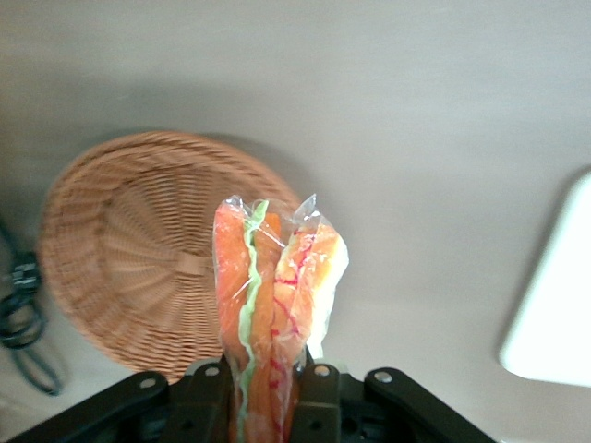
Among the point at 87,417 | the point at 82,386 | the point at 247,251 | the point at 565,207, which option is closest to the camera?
the point at 87,417

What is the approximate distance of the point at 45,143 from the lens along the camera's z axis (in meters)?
0.371

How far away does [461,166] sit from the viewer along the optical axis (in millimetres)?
354

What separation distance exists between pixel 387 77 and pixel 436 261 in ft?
0.662

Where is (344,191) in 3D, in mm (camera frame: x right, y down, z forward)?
(48, -36, 371)

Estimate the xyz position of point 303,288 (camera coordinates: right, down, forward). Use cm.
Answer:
(0.2, 2.3, 13.2)

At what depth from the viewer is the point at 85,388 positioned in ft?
1.667

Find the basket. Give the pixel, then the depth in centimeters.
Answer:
[138, 259], 40.1 centimeters

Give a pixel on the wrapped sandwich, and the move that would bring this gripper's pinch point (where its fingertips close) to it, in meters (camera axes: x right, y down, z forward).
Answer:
(273, 305), offset (0.004, -0.024, -0.036)

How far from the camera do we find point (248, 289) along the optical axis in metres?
0.131

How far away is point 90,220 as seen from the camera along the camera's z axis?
37.9 centimetres

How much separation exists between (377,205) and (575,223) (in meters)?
0.205

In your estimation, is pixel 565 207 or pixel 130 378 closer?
pixel 130 378

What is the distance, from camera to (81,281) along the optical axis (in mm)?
394

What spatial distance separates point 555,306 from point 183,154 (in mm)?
434

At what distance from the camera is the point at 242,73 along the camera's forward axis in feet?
1.092

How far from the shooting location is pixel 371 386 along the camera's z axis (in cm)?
10.5

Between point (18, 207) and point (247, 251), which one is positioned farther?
point (18, 207)

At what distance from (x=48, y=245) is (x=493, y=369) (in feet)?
1.746
